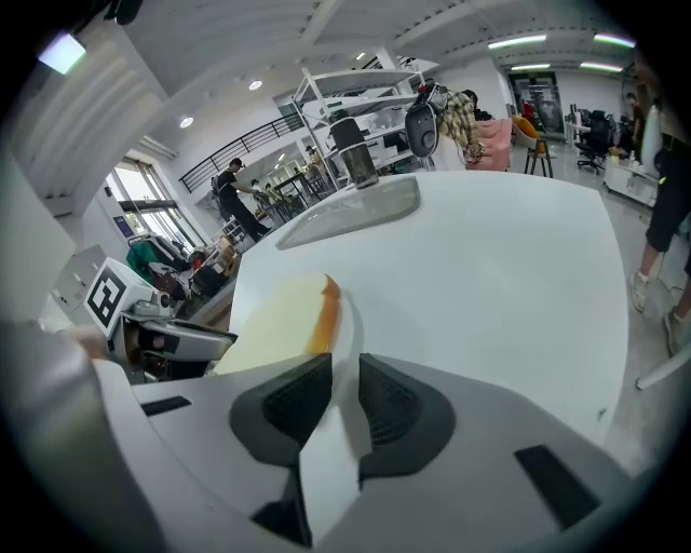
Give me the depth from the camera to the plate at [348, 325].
Roughly 153 mm.
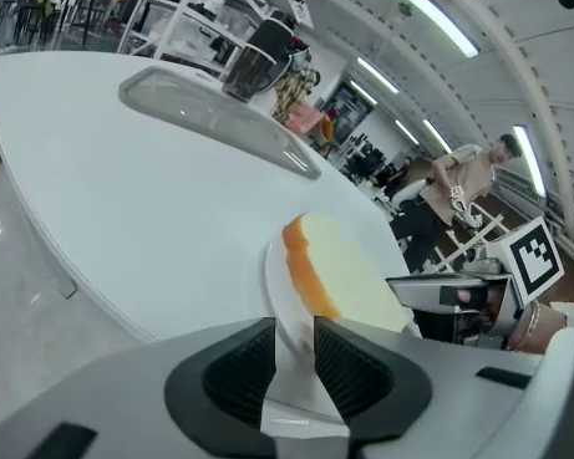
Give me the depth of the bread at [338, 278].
Roughly 134 mm.
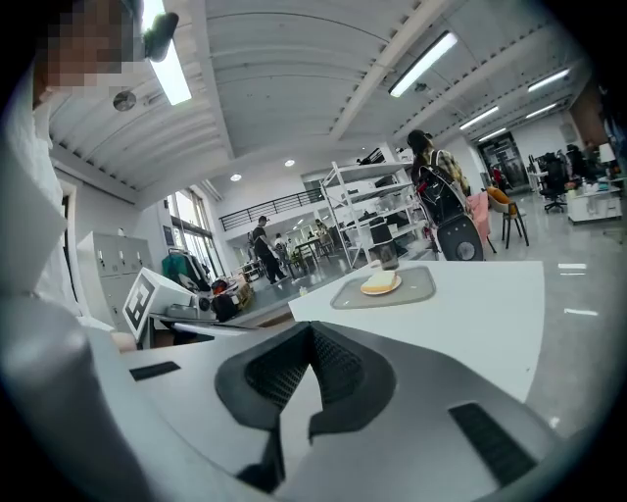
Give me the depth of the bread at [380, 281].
Roughly 515 mm.
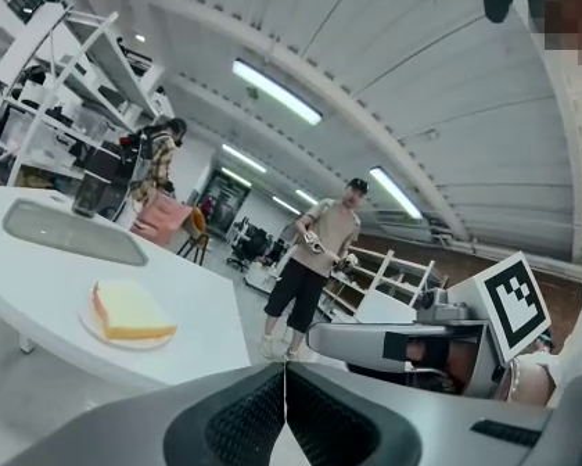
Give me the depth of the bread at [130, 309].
Roughly 256 mm.
